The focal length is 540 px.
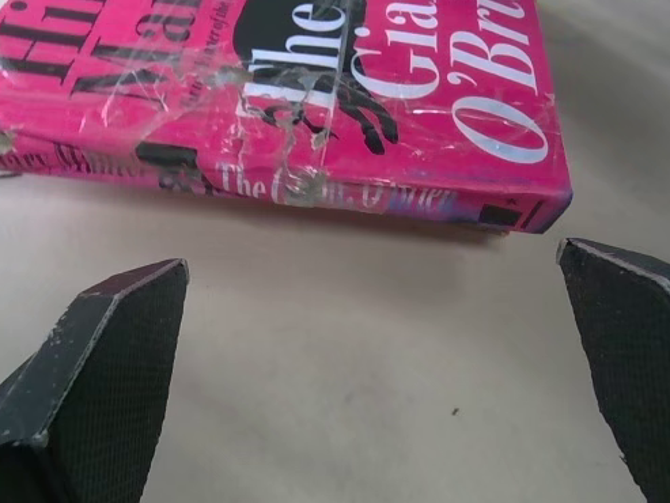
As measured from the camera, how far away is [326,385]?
0.592 ft

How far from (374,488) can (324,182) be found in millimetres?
96

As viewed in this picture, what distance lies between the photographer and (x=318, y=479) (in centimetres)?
16.3

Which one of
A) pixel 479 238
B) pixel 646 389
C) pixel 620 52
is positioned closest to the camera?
pixel 646 389

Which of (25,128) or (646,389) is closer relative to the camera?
(646,389)

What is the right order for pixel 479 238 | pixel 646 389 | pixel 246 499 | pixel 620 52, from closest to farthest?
pixel 646 389, pixel 246 499, pixel 479 238, pixel 620 52

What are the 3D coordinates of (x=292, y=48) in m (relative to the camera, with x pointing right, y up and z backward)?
(-0.016, 0.075, -0.197)

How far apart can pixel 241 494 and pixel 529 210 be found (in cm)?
12.8

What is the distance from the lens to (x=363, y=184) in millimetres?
171

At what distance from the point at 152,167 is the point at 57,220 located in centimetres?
5.4

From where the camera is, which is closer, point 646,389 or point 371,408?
point 646,389

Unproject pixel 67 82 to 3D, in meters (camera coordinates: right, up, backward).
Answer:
(-0.091, 0.057, -0.177)

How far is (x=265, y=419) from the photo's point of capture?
0.171 metres

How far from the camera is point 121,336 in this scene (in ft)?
0.233

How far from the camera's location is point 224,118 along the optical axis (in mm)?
174

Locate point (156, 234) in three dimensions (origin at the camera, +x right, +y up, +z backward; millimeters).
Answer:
(-66, 6, -197)

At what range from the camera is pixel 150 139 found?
0.167 meters

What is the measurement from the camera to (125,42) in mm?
190

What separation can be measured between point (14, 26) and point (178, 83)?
6.9 cm

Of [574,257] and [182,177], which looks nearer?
[574,257]

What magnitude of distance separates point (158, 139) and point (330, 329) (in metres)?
0.086

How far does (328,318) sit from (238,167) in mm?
62

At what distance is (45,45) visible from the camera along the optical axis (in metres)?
0.186
